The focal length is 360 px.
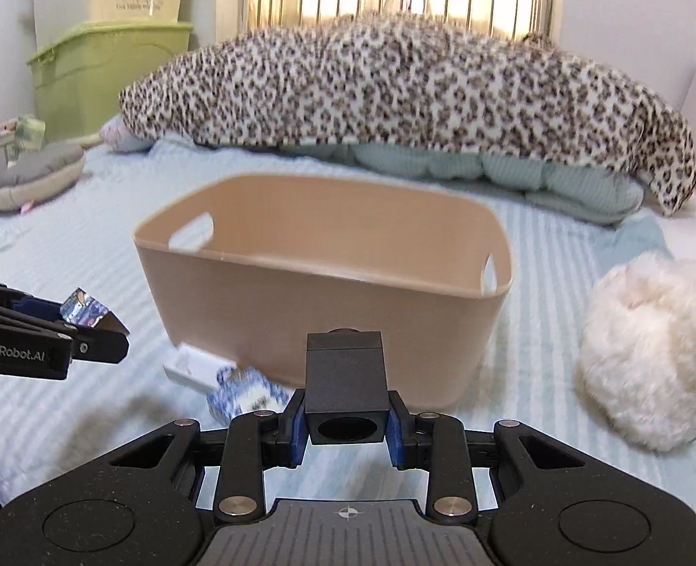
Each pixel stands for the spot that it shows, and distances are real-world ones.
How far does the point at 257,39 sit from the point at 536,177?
77.4 cm

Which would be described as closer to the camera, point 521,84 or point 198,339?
point 198,339

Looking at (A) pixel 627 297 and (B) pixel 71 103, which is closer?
(A) pixel 627 297

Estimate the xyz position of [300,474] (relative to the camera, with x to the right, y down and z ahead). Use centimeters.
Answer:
(-3.1, 12.4, 21.4)

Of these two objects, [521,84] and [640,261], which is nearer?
[640,261]

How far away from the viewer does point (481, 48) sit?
61.2cm

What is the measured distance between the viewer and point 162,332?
319mm

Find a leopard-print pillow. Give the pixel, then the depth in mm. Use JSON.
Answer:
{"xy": [398, 86], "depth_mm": 656}

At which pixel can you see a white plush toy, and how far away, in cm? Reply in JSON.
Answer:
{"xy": [651, 354], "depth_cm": 21.2}

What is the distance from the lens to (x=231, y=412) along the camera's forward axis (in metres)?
0.231

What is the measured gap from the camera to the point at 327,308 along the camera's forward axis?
21.5 centimetres

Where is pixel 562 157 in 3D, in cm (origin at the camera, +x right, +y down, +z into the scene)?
(41.3, -25.3, 59.2)

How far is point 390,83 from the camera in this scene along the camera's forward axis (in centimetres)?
66.0

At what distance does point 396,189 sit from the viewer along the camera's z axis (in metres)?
0.365

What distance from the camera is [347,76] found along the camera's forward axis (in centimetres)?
68.7

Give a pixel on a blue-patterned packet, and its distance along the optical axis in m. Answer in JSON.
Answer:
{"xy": [245, 392], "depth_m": 0.246}

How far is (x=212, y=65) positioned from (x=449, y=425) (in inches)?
40.06

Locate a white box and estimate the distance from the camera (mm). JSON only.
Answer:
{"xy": [193, 363], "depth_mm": 268}

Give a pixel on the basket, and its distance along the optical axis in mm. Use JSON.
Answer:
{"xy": [320, 314], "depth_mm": 219}

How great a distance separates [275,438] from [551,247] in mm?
568

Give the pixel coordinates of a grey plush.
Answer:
[32,173]

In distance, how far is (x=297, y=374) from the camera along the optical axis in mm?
261

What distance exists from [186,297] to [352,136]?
1.984 feet
